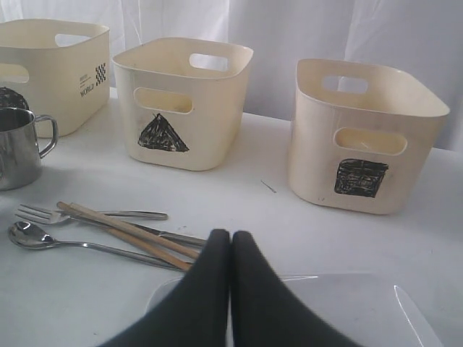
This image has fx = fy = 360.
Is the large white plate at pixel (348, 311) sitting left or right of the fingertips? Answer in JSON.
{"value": "right"}
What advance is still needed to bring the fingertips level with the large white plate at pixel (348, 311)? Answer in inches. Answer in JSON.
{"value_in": 6.1}
